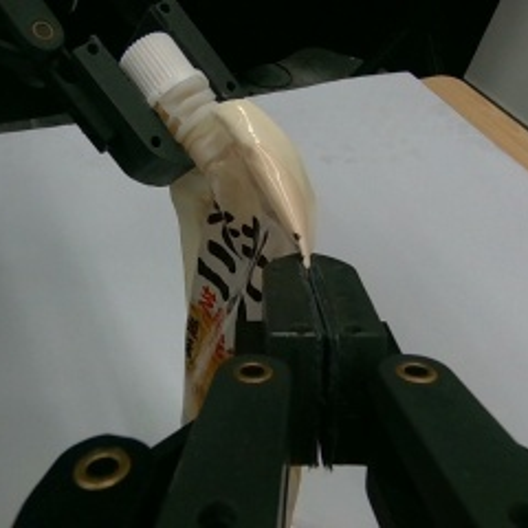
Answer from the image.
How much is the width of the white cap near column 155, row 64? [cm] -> about 1.5 cm
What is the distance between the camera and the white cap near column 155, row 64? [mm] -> about 126 mm
